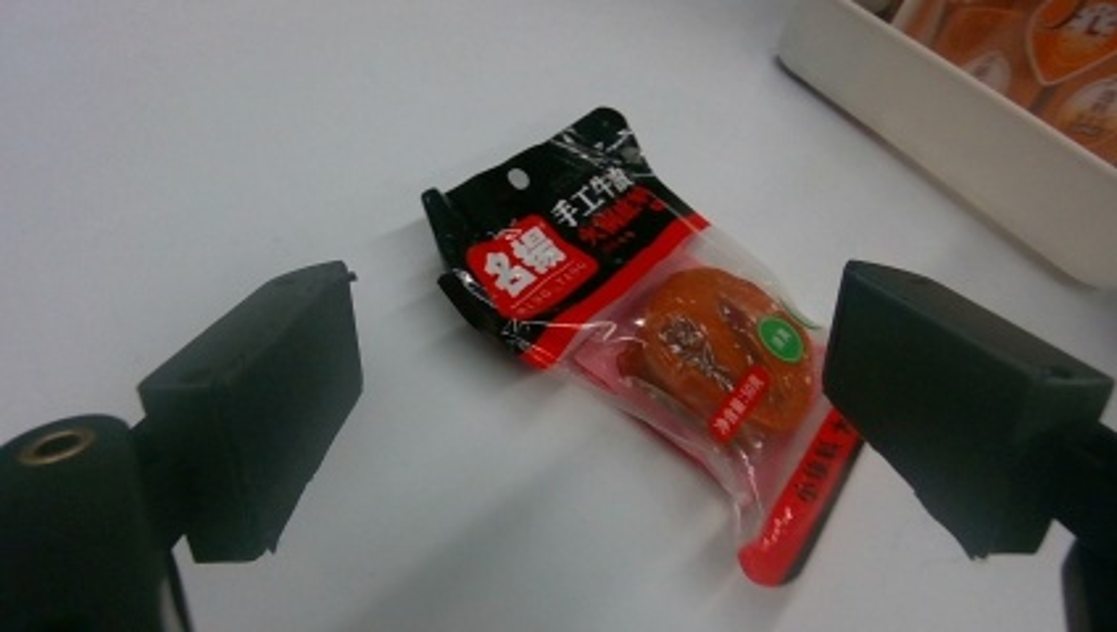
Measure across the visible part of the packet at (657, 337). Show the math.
Actual span ~ 15.2 cm
Edges: (495, 166), (826, 514)
Apparent span = sqrt((826 - 495)**2 + (514 - 166)**2) = 480 px
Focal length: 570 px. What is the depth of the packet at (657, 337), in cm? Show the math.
Distance = focal length * actual span / apparent span = 570 * 15.2 / 480 = 18.1 cm
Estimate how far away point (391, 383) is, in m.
0.167
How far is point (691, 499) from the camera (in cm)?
16.9
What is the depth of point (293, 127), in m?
0.217
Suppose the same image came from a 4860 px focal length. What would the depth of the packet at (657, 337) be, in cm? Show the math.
Distance = focal length * actual span / apparent span = 4860 * 15.2 / 480 = 153.9 cm
